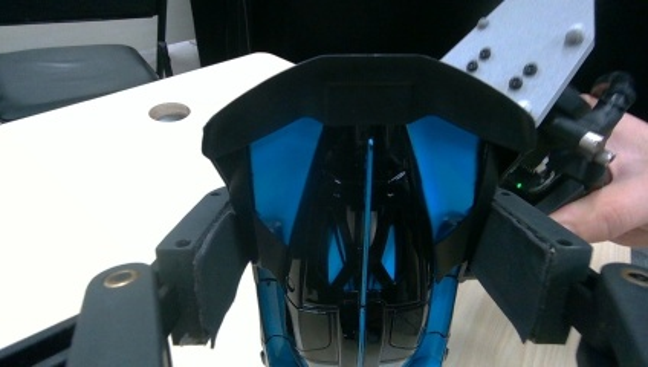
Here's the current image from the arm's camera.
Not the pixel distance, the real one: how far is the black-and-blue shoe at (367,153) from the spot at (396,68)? Best guess: 1.9 centimetres.
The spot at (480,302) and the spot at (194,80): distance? I'd say 46.6 centimetres.
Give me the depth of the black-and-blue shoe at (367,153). The camera is 7.5 centimetres from the black-and-blue shoe at (367,153).
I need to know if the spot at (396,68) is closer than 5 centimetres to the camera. no
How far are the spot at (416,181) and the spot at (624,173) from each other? ~12.9 centimetres
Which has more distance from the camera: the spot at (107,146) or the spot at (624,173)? The spot at (107,146) lies farther out.
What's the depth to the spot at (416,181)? Looks like 7.7 centimetres.
